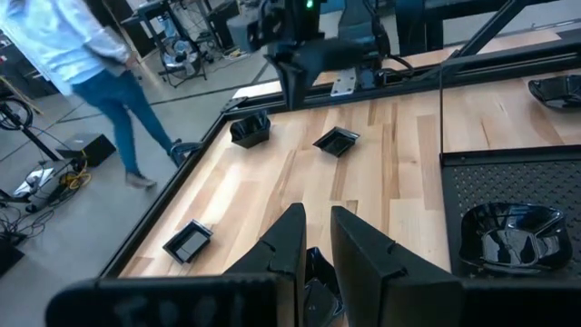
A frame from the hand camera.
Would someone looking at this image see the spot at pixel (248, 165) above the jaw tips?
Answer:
Yes.
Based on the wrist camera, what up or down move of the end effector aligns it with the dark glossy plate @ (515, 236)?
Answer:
To bring the jaws onto the dark glossy plate @ (515, 236) vertically in the wrist view, the gripper should travel 12.2 cm down.
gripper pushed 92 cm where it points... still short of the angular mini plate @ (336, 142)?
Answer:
No.
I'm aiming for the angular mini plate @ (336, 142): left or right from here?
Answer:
To bring the tool in line with the angular mini plate @ (336, 142), nudge it right.
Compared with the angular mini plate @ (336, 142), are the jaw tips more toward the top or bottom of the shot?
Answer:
The jaw tips are closer to the bottom edge than the angular mini plate @ (336, 142).
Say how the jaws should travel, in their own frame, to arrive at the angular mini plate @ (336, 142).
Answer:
The TCP reaches the angular mini plate @ (336, 142) after a tool-frame translation of 6.6 cm to the right, 8.5 cm down and 41.7 cm forward.
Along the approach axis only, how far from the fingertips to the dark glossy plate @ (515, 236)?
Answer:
The axial distance from the jaws to the dark glossy plate @ (515, 236) is 17.1 cm.
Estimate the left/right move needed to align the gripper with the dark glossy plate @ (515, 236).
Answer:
Laterally, the dark glossy plate @ (515, 236) lies away from the gripper tips by 22.7 cm to the right.
